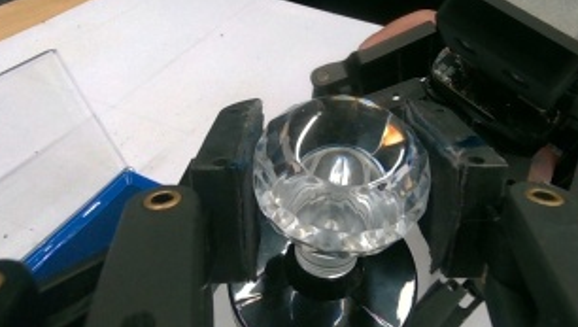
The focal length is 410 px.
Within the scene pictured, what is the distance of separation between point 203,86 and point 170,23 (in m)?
0.127

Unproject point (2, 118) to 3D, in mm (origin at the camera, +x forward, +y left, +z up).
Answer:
(213, 144, 23)

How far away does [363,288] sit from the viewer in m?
0.113

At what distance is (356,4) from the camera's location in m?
0.776

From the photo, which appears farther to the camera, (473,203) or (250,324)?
(250,324)

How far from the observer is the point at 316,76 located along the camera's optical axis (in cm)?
17.6

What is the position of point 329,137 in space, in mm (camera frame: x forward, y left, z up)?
(96, -10, 6)

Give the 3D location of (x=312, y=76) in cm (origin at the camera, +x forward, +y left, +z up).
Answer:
(17.6, -1.0, 3.7)

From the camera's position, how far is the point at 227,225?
0.083 metres

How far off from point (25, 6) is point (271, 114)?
0.343 m

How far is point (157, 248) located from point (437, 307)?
98 millimetres

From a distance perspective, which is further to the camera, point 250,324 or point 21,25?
point 21,25

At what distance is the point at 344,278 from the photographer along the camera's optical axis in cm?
10.6

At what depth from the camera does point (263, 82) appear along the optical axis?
1.278ft

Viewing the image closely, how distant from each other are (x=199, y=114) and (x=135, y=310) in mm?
303

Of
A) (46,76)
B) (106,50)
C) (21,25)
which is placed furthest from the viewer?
(21,25)

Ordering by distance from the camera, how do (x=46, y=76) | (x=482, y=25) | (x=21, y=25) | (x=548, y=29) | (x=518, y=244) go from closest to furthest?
(x=518, y=244)
(x=548, y=29)
(x=482, y=25)
(x=46, y=76)
(x=21, y=25)

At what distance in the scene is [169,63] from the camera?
0.399 metres

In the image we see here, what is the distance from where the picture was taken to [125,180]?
26.6cm

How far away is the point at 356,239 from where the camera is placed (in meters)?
0.085

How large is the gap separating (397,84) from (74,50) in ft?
1.146

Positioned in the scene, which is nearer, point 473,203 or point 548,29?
point 473,203
